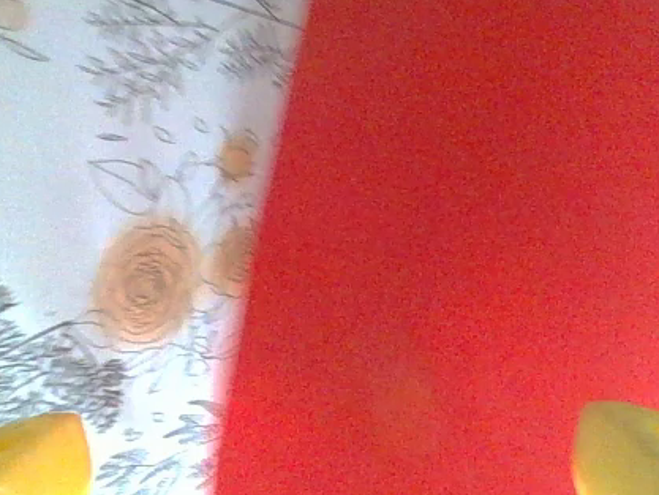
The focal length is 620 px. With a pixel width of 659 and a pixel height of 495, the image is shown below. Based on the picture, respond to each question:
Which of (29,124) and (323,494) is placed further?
(323,494)

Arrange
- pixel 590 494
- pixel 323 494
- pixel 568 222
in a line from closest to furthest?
pixel 590 494 → pixel 568 222 → pixel 323 494

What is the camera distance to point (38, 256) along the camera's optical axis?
0.537 feet

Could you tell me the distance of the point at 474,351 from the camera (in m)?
0.16

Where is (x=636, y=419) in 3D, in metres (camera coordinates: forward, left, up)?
(0.084, -0.041, -0.023)

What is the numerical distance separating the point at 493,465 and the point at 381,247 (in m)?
0.07

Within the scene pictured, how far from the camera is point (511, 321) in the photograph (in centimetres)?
15.9

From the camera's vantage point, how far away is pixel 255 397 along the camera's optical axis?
0.21 metres

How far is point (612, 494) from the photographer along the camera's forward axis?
0.09 metres

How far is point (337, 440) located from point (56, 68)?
13.4 centimetres

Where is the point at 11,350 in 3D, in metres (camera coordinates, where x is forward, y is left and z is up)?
(0.162, 0.084, -0.027)

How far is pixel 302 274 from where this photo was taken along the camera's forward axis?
0.20 m

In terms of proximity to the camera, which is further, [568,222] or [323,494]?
[323,494]

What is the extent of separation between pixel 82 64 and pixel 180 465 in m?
0.14

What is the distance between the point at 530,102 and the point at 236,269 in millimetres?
122

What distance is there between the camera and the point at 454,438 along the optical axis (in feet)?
0.56

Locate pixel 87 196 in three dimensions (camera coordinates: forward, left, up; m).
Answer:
(0.172, 0.068, 0.014)

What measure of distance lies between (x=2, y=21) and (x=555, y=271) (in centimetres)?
14.8

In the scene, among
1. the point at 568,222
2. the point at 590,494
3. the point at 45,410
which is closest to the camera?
the point at 590,494

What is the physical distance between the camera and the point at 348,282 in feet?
0.60

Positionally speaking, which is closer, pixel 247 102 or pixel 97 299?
pixel 97 299

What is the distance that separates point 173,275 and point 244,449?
6.8cm

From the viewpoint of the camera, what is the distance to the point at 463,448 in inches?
6.67
